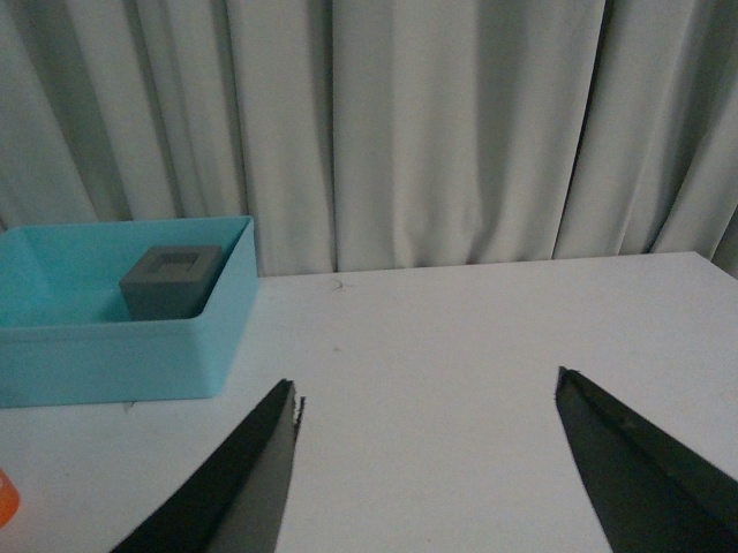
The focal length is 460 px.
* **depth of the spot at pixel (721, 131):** 570 mm
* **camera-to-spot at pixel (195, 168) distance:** 562 mm
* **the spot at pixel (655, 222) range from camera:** 672 mm
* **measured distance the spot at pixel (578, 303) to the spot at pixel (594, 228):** 137 mm
